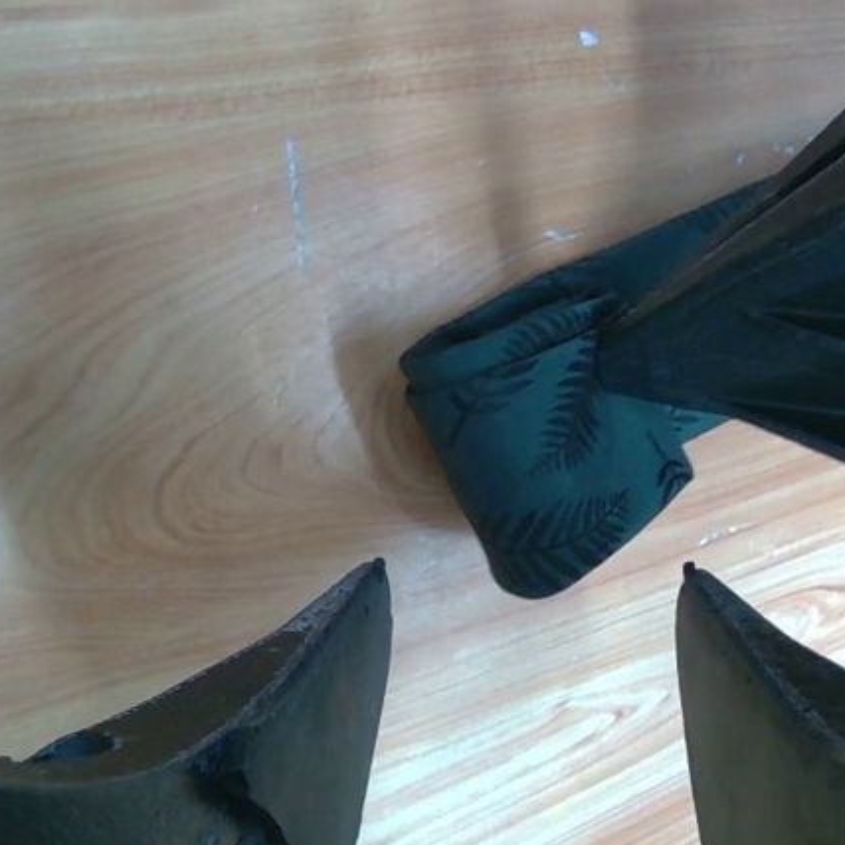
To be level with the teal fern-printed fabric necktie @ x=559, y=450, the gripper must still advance one inch.
